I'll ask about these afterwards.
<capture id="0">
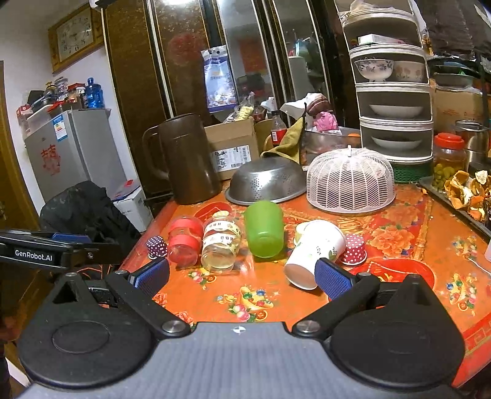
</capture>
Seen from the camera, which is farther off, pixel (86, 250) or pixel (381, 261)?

Pixel (381, 261)

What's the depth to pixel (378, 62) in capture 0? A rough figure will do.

404 mm

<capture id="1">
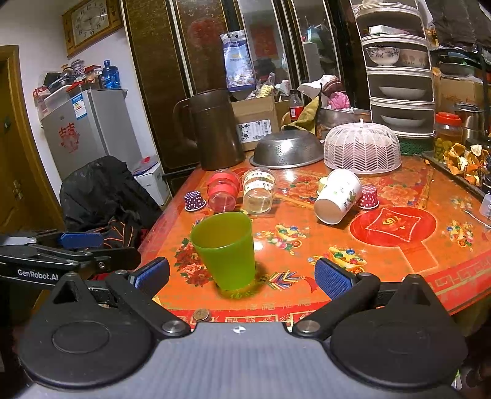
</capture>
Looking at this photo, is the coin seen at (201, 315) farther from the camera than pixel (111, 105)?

No

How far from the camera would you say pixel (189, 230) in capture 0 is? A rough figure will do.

397 mm

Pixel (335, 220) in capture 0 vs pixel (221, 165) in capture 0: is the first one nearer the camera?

Yes

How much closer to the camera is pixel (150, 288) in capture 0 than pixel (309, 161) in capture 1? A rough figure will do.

529 mm

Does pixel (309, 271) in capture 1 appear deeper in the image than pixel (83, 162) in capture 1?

No

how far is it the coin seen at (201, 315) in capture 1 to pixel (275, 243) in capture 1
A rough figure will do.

163 mm

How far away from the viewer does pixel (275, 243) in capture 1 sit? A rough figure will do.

359 mm

